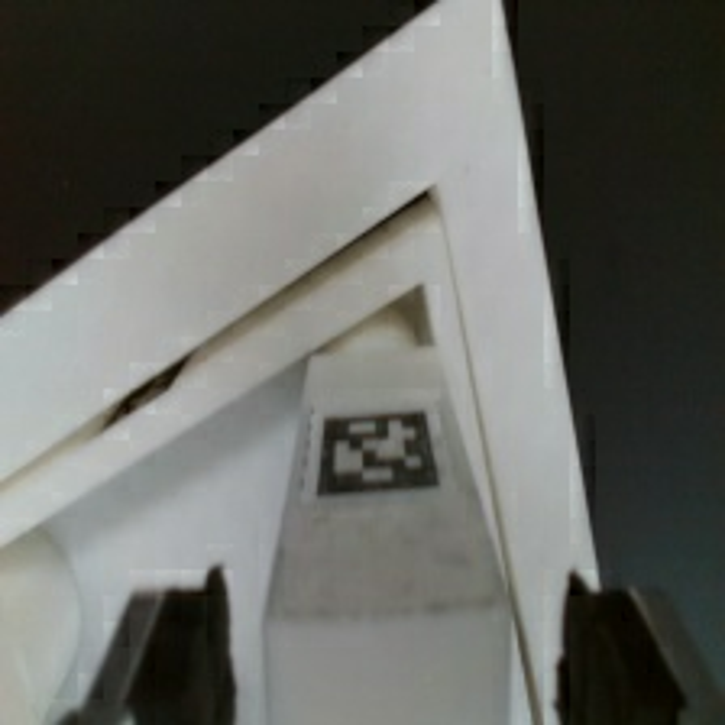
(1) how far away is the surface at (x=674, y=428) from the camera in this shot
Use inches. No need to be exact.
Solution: 6 inches
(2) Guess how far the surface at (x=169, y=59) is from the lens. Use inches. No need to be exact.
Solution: 5 inches
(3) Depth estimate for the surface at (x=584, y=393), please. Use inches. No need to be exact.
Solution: 6 inches
